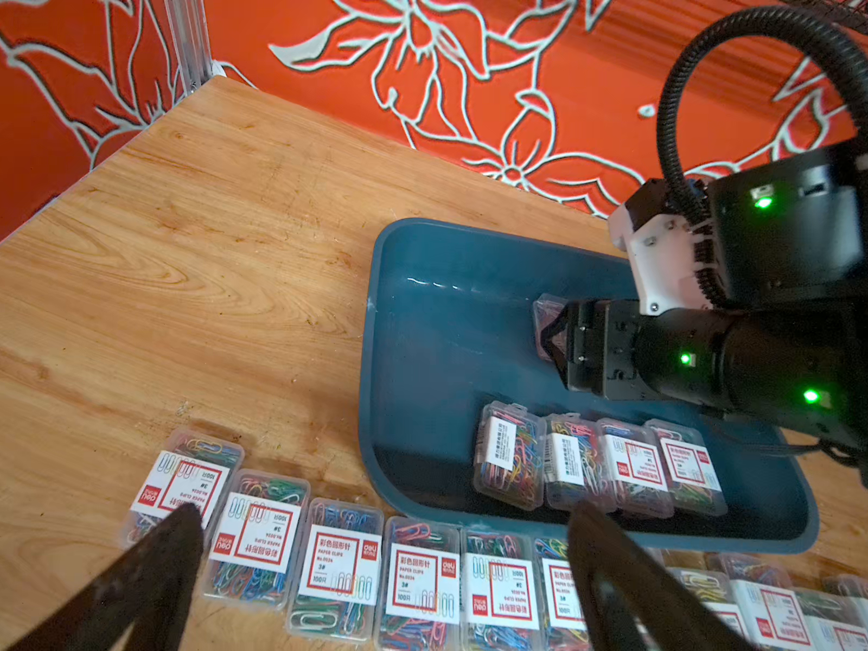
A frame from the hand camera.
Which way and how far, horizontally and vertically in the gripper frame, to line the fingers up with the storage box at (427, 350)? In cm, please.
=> 4.2 cm to the right, then 10.2 cm down.
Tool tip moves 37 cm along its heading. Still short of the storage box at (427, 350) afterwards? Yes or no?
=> No.
